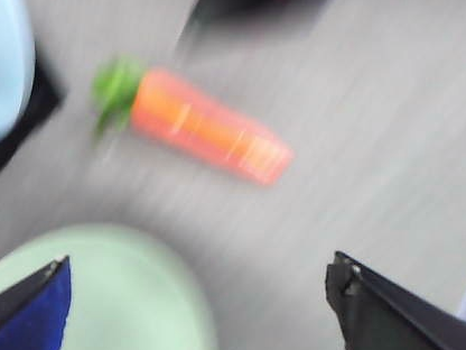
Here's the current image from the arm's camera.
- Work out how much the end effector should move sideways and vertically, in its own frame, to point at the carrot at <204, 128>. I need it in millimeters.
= right 3 and down 43
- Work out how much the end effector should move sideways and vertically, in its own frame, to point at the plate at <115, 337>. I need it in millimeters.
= left 60 and down 166
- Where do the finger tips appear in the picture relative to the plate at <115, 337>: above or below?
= above
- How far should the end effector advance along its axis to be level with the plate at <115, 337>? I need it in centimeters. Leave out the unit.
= 18
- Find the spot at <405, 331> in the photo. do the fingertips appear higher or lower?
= higher
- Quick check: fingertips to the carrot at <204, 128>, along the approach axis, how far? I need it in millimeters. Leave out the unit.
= 283
